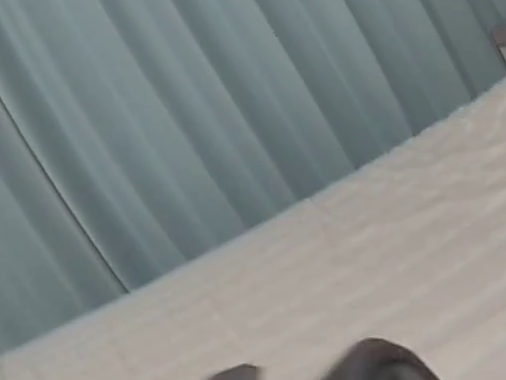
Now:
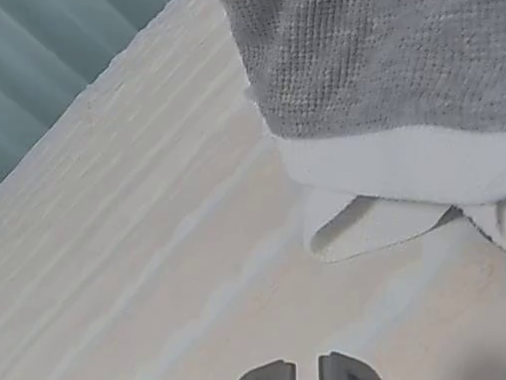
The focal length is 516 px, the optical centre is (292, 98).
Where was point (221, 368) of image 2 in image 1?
out of view
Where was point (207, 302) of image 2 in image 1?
out of view
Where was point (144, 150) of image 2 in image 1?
[437, 311]
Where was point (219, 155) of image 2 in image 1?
out of view
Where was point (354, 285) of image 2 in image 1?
out of view
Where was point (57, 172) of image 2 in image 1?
[302, 285]
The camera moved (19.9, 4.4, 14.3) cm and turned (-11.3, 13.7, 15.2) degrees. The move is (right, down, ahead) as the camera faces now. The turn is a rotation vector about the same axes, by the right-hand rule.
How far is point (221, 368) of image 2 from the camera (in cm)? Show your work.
In image 1: out of view, so can't triangulate
Estimated depth ≈ 19.3 cm
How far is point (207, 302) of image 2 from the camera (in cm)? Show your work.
In image 1: out of view, so can't triangulate
Estimated depth ≈ 23.2 cm
